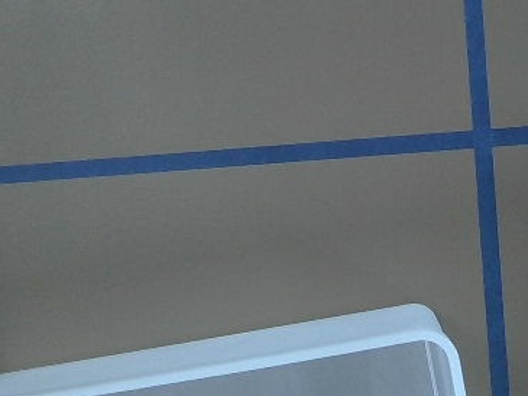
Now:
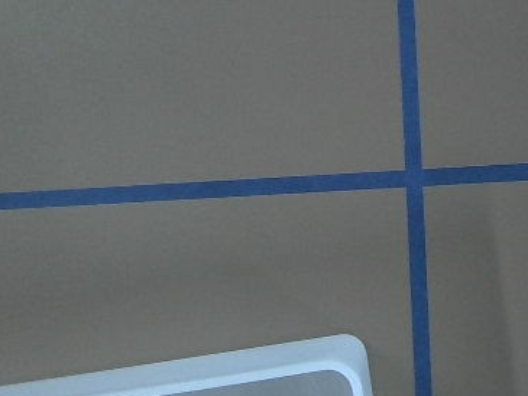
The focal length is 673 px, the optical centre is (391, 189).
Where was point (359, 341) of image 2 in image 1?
[430, 311]
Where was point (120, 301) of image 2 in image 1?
[177, 275]
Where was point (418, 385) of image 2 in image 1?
[492, 354]
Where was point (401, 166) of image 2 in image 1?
[468, 127]
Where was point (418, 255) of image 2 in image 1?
[489, 219]
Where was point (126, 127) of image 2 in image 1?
[176, 92]
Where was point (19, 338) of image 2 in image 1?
[72, 316]
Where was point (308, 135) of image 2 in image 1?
[370, 95]
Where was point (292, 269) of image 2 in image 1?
[357, 237]
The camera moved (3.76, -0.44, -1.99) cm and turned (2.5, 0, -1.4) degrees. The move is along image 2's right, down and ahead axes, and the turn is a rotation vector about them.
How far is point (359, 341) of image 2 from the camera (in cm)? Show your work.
In image 1: (430, 311)
Lens distortion: small
Without the rotation = (430, 311) rotated by (-2.5, 0, 1.4) degrees = (427, 343)
Shift in x = 427 - 359 = 68 px
Pixels from centre = 427 - 391 = 36 px
Depth = (focal length · move right - pixels from centre · move ahead) / shift = (673 · 3.76 - 36 · (-1.99)) / 68 = (2530.48 - (-71.64)) / 68 = 2602.12 / 68 = 38.3 cm
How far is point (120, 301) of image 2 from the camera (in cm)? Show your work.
In image 1: (177, 275)
Lens distortion: small
Without the rotation = (177, 275) rotated by (-2.5, 0, 1.4) degrees = (173, 300)
Shift in x = 173 - 120 = 53 px
Pixels from centre = 173 - 391 = -218 px
Depth = (focal length · move right - pixels from centre · move ahead) / shift = (673 · 3.76 - (-218) · (-1.99)) / 53 = (2530.48 - 433.82) / 53 = 2096.66 / 53 = 39.6 cm
